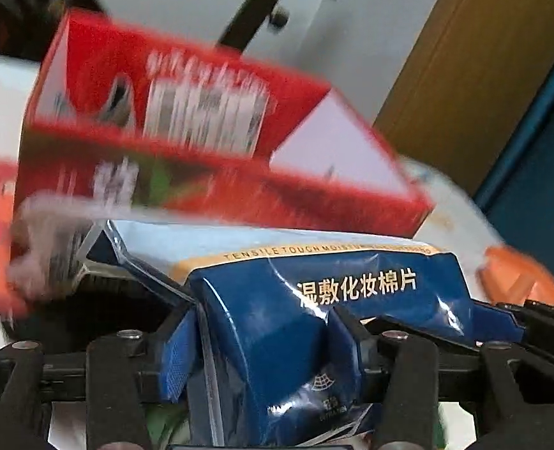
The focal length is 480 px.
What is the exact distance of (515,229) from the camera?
702 mm

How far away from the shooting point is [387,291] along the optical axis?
17.0 centimetres

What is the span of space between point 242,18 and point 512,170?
2.275ft

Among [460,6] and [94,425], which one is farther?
[460,6]

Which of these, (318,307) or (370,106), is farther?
(370,106)

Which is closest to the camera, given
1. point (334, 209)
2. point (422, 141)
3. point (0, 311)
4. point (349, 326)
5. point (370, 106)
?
point (349, 326)

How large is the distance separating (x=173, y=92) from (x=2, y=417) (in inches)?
17.40

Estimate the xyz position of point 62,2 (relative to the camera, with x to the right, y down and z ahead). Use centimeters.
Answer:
(-44.5, -45.8, 84.1)

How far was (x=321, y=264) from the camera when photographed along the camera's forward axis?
161 mm

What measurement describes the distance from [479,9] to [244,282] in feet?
2.704

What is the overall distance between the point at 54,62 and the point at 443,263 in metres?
0.307

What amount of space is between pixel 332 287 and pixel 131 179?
16.1 centimetres

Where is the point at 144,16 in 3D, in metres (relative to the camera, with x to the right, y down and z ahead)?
(-0.355, -0.557, 1.163)

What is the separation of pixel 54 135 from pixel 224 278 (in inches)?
6.17

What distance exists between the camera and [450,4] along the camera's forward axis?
764 millimetres

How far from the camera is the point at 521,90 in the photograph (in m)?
0.892

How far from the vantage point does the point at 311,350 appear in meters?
0.145

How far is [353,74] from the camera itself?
106.5cm

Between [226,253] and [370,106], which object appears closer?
[226,253]

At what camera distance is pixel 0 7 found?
80.0cm

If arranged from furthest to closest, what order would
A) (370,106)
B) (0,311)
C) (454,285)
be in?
(370,106) > (0,311) > (454,285)

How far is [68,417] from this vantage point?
0.235 metres

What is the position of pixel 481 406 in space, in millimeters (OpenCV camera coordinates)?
(40, 35, 82)
